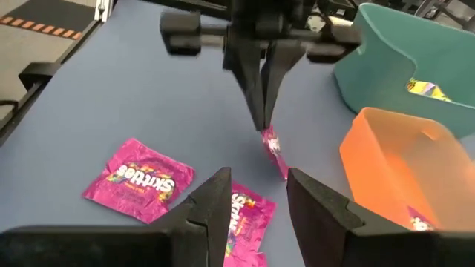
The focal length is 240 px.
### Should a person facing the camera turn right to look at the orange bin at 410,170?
no

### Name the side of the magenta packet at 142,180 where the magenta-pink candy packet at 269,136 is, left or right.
right

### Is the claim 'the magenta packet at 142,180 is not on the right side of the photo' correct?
yes

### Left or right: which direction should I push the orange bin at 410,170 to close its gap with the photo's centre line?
left

